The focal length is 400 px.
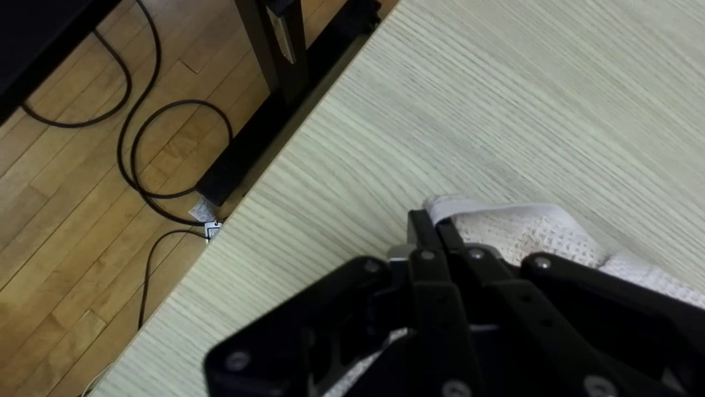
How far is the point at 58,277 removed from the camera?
0.907 m

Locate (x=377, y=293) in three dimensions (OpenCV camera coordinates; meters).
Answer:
(0.006, 0.029, 0.117)

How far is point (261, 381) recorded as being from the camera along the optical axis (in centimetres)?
7.9

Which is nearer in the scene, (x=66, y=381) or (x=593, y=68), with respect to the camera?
(x=593, y=68)

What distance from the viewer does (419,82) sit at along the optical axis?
269 mm

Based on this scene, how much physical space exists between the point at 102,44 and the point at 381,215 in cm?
101.8

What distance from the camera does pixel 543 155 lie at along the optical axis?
10.66 inches

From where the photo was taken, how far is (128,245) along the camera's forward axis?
0.928 meters

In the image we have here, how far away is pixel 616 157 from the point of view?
0.275 metres

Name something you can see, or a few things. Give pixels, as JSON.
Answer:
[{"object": "cloth", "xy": [513, 231]}]

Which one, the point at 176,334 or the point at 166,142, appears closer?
the point at 176,334

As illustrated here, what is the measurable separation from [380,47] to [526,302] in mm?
216

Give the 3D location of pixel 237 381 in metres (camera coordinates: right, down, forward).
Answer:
(-0.024, 0.037, 0.080)

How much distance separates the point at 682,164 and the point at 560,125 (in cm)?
9.0

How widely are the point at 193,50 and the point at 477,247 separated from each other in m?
1.027

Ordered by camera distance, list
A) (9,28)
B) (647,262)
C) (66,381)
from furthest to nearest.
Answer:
(66,381)
(647,262)
(9,28)

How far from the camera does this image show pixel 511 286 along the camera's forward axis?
0.101 m

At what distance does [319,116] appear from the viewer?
26.1 cm
